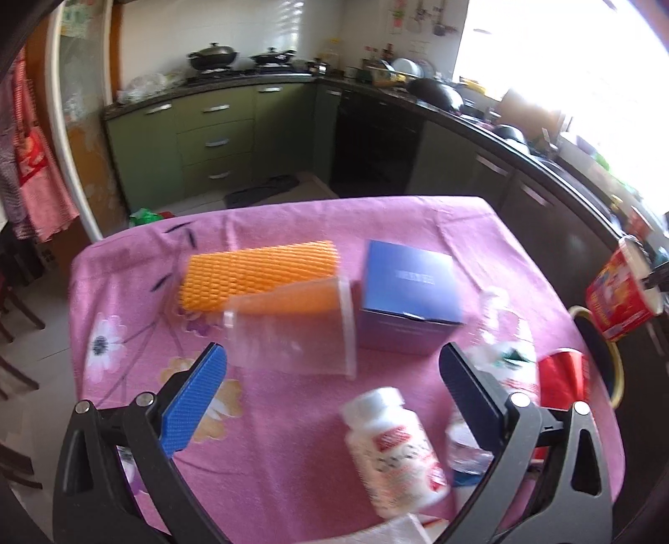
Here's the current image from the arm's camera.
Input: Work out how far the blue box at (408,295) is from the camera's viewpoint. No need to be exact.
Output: Roughly 19 centimetres.
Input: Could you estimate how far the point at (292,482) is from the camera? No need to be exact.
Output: Roughly 13 centimetres.
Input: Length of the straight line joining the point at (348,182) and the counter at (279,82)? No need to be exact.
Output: Roughly 76 centimetres.
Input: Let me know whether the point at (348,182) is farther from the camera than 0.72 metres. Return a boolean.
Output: True
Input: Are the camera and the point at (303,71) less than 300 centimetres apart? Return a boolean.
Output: True
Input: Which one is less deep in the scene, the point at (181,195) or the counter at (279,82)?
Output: The counter at (279,82).
